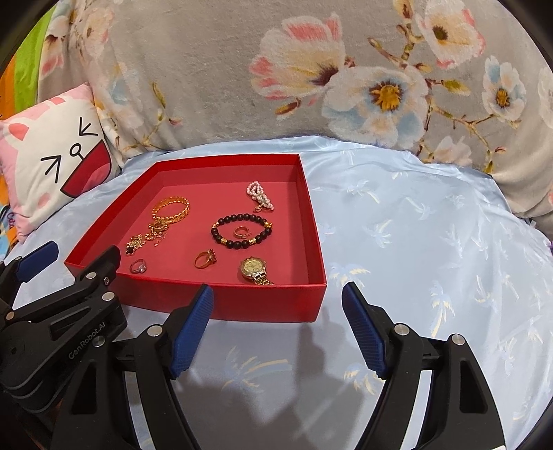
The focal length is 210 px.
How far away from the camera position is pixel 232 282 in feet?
0.619

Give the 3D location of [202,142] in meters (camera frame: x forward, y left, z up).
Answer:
(0.447, 0.178, 0.211)

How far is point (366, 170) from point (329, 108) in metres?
0.152

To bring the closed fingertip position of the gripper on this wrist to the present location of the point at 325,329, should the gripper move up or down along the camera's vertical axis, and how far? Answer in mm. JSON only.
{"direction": "down", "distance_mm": 39}

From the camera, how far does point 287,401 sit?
108 mm

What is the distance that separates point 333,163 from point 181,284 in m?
0.298

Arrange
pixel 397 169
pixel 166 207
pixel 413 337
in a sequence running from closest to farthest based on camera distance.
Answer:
pixel 413 337 < pixel 166 207 < pixel 397 169

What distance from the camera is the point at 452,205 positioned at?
10.04 inches

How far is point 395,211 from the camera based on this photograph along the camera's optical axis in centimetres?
26.5

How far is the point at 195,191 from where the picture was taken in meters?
0.320

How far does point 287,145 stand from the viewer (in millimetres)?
401

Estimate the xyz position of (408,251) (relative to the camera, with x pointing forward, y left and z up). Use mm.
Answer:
(211, -148, -21)

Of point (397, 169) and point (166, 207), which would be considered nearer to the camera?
point (166, 207)

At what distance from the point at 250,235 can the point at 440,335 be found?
222mm

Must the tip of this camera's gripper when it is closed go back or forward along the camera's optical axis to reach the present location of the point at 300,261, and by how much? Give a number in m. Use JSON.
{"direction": "forward", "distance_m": 0.079}

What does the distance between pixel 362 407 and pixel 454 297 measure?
0.480 feet

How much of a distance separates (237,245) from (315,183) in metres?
0.173

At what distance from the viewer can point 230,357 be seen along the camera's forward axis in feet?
0.436

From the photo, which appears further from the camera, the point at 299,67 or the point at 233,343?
the point at 299,67

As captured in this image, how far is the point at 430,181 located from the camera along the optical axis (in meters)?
0.310

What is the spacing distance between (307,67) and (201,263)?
370mm

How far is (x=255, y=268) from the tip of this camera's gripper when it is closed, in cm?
6.0

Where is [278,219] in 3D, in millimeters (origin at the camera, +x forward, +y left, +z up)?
(262, 0, 16)

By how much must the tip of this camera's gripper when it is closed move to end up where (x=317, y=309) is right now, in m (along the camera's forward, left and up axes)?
(0.015, -0.027, -0.019)

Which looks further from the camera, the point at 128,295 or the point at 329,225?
the point at 329,225

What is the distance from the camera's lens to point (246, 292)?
0.425 feet

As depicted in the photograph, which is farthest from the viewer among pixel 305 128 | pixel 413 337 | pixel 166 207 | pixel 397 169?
pixel 305 128
